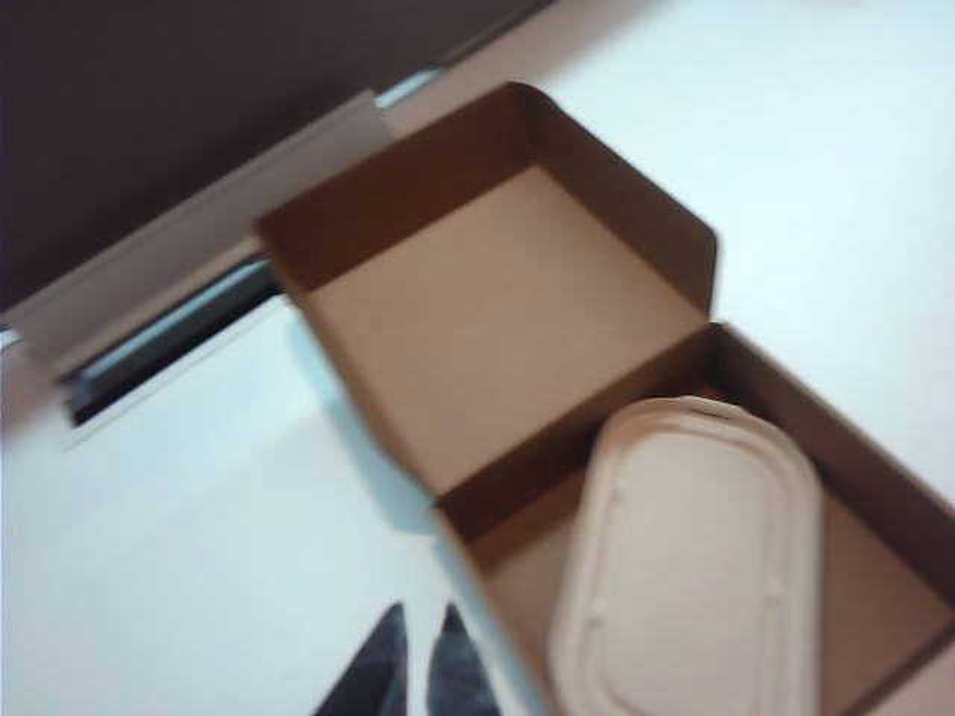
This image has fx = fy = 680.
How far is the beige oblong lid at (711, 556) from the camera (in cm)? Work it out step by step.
True size ~ 13.2 cm
Edges: (569, 556), (822, 556)
Size in the image = 822 - 569 = 253 px
Depth = focal length * true size / size in the image = 680 * 13.2 / 253 = 35.5 cm
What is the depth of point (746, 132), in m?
0.573
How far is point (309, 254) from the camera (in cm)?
47.6
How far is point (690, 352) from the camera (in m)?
0.410
